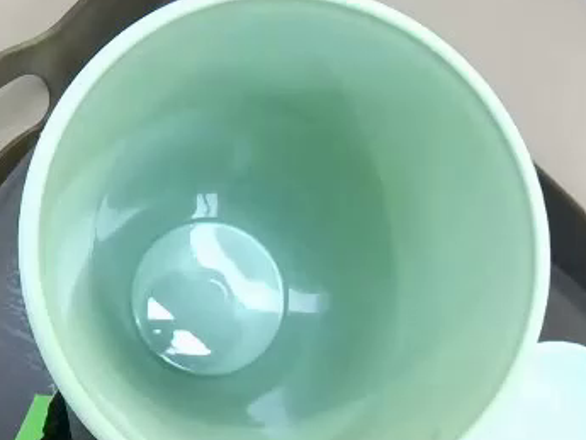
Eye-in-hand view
Question: How much distance separates the camera from the spot at pixel (507, 398) (cm)? Number only.
Answer: 9.7

Question: how much deeper in the frame is the spot at pixel (223, 367) than the spot at pixel (525, 213)
(in cm) Number only.
Answer: 11.2

Question: What's the depth to the spot at pixel (65, 72) (cm)? Number only.
Answer: 24.4

Question: What distance separates the spot at pixel (65, 72) from the spot at pixel (547, 24) (cm)? Number only.
Answer: 25.8

Question: So is the spot at pixel (547, 24) further from the camera than 20 centimetres, would you say? Write 1 for yes and 0 for no.
Answer: 1

Question: How far is the spot at pixel (525, 213) located from the spot at pixel (515, 306) (cm)? Number only.
Answer: 1.6

Question: From the camera's point of view, which is nearer: the spot at pixel (542, 124) or the spot at pixel (515, 306)?
Answer: spot at pixel (515, 306)

Question: Determine the distance from the spot at pixel (223, 367) to the spot at pixel (507, 398). (in cm) Number only.
Answer: 13.6

